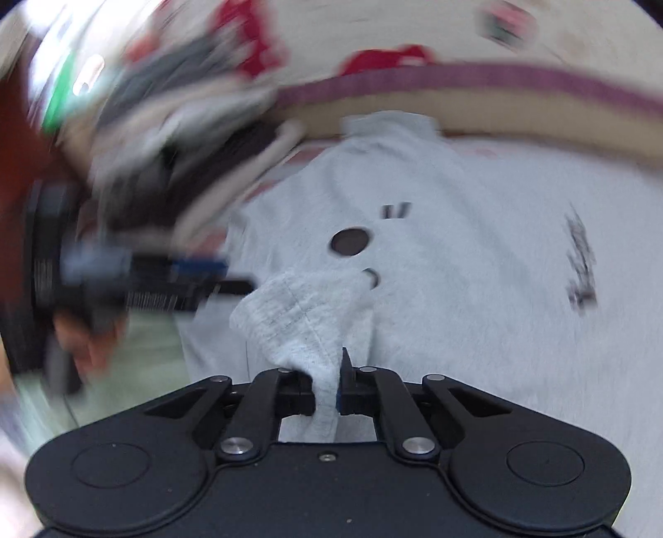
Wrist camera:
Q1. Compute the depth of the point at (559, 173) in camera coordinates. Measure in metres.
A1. 0.293 m

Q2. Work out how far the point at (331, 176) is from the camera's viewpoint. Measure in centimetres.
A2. 43.8 cm

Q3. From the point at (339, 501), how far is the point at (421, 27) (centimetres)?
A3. 53.6 cm

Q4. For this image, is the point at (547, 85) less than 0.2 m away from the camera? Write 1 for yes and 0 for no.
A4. 0

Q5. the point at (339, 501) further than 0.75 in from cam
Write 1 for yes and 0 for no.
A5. 1

